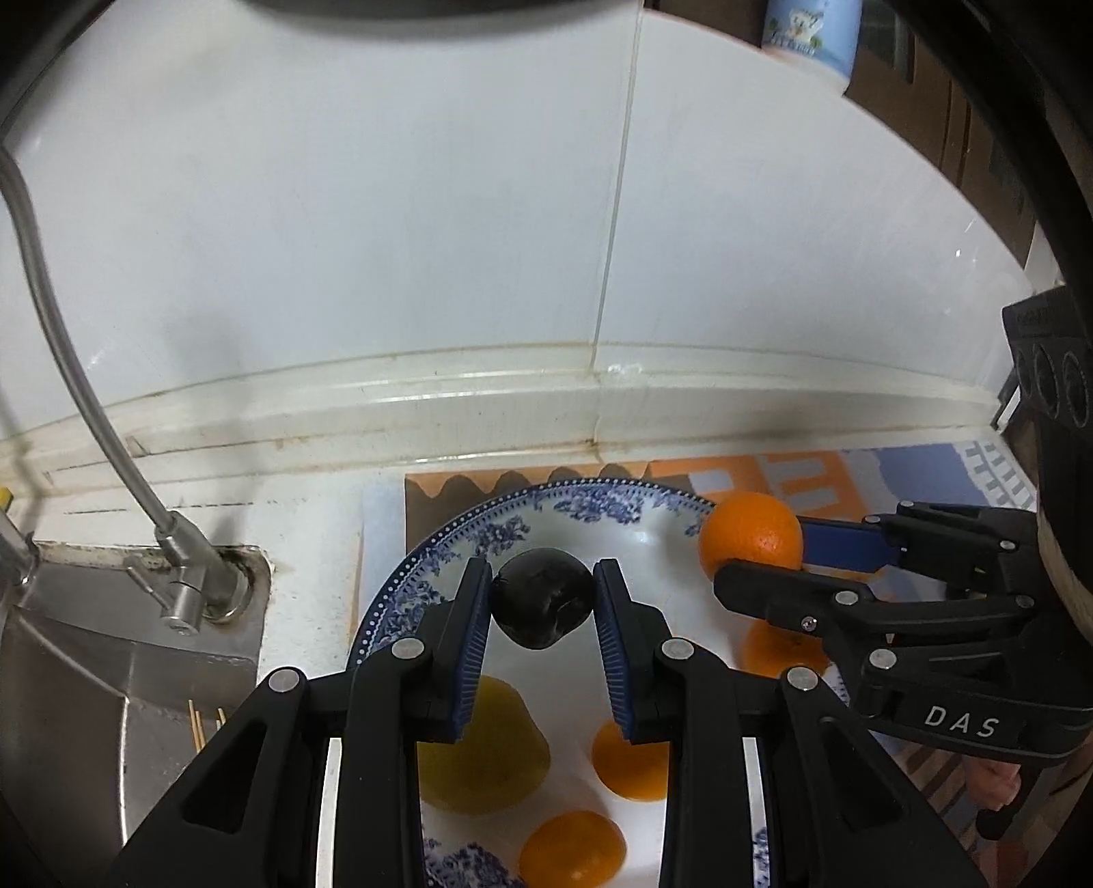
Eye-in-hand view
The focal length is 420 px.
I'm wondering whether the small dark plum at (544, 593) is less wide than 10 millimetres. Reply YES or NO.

NO

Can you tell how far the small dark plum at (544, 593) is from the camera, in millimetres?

107 millimetres

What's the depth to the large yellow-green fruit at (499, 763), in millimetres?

96 millimetres

